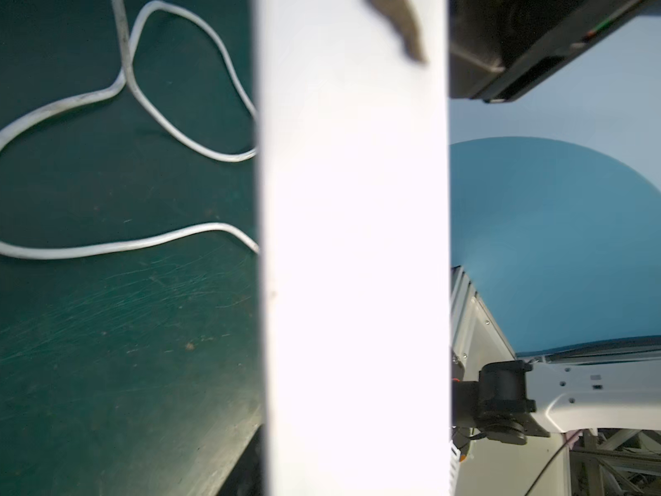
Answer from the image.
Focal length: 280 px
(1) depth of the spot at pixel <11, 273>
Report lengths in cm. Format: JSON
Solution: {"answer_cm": 18.7}
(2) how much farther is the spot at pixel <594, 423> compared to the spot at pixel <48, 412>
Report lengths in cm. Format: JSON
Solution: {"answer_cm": 11.9}
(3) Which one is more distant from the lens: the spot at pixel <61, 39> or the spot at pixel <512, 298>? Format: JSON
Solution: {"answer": "spot at pixel <512, 298>"}
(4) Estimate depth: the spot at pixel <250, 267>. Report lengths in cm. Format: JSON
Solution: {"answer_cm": 30.4}
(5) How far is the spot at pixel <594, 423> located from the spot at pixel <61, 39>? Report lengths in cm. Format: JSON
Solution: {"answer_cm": 63.5}
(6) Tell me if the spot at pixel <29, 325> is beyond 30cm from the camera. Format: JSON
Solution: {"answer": false}
